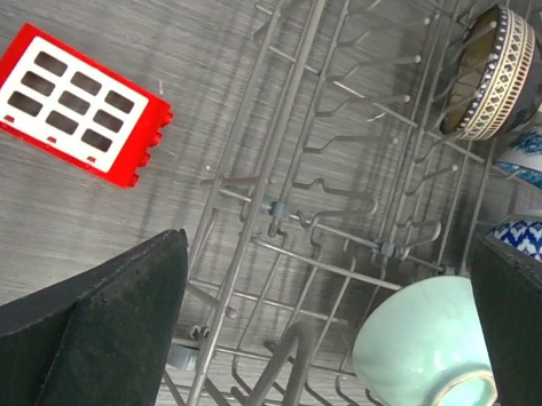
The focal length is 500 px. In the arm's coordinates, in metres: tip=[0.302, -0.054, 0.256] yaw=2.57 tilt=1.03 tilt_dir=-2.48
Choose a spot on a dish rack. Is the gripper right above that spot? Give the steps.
Dish rack: at (408, 201)
Going straight down, the gripper lands at: (170, 228)
Offset right in the picture: about 0.212 m
Offset up in the picture: about 0.023 m
Picture right, in the arm's axes = (cos(yaw), sin(yaw)) = (cos(2.57), sin(2.57)) = (-0.841, 0.541)
Picture up, in the arm's axes = (-sin(yaw), cos(yaw)) = (-0.541, -0.841)
Move = offset right * picture right + offset up * picture up = 0.212 * (-0.841, 0.541) + 0.023 * (-0.541, -0.841) = (-0.191, 0.095) m
Goal = tip + move = (0.302, -0.054) + (-0.191, 0.095) = (0.111, 0.041) m
Distance to move = sqrt((-0.191)^2 + 0.095^2) = 0.213 m
Lined up (within 0.02 m)? 0.213 >= 0.02, so no
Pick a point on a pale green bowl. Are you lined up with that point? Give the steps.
Pale green bowl: at (422, 365)
Going straight down, the gripper lands at: (170, 228)
Offset right in the picture: about 0.145 m
Offset up in the picture: about -0.090 m
Picture right, in the arm's axes = (cos(yaw), sin(yaw)) = (cos(2.57), sin(2.57)) = (-0.841, 0.541)
Picture up, in the arm's axes = (-sin(yaw), cos(yaw)) = (-0.541, -0.841)
Move = offset right * picture right + offset up * picture up = 0.145 * (-0.841, 0.541) + (-0.090) * (-0.541, -0.841) = (-0.073, 0.154) m
Goal = tip + move = (0.302, -0.054) + (-0.073, 0.154) = (0.229, 0.100) m
Distance to move = sqrt((-0.073)^2 + 0.154^2) = 0.170 m
Lined up (within 0.02 m)? 0.170 >= 0.02, so no
